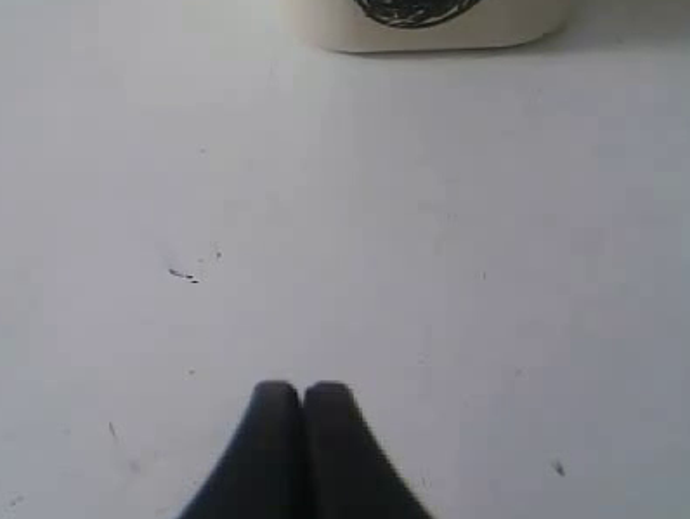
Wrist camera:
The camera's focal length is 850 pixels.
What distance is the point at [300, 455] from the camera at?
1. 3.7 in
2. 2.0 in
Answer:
1. 3.7 in
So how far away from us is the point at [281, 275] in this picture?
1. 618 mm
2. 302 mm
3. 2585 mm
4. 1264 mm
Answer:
2. 302 mm
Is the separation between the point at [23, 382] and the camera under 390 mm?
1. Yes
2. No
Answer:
1. Yes
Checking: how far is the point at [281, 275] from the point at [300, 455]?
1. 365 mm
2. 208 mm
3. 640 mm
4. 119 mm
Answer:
2. 208 mm
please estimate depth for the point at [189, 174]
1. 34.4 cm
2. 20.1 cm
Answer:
1. 34.4 cm
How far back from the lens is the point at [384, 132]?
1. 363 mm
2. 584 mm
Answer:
1. 363 mm
